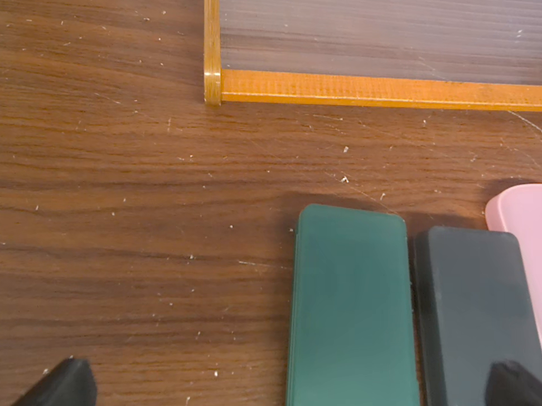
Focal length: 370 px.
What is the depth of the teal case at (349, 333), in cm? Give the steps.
Actual span ≈ 7.1 cm
Opposite edges: (290, 333), (413, 333)
Span in the image = 413 - 290 = 123 px
Depth = focal length · actual span / span in the image = 370 · 7.1 / 123 = 21.4 cm
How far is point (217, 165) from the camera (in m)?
0.261
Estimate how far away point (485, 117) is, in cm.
32.9
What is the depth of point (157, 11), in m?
0.304
